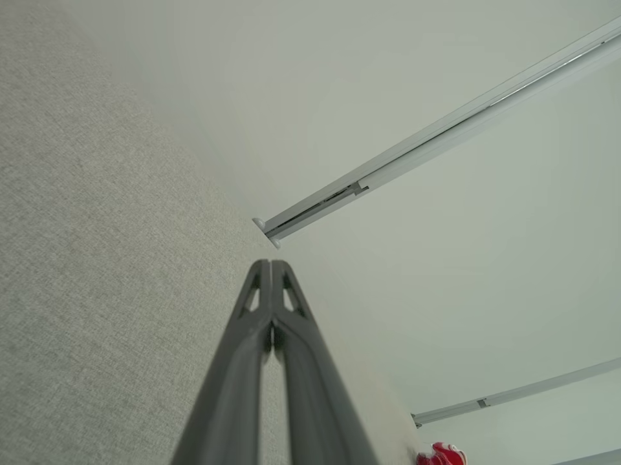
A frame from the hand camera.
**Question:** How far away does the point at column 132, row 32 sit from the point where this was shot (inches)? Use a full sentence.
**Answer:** The camera sees the point at column 132, row 32 at a depth of 22.8in.

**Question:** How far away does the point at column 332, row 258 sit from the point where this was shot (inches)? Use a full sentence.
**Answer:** The camera sees the point at column 332, row 258 at a depth of 34.6in.

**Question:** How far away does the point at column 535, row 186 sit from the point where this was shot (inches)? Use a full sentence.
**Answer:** The camera sees the point at column 535, row 186 at a depth of 31.1in.

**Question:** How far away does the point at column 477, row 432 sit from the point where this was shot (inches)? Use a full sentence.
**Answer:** The camera sees the point at column 477, row 432 at a depth of 52.5in.

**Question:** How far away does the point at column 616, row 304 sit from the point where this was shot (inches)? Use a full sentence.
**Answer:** The camera sees the point at column 616, row 304 at a depth of 39.4in.

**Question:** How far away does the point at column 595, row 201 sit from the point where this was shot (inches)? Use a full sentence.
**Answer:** The camera sees the point at column 595, row 201 at a depth of 32.0in.

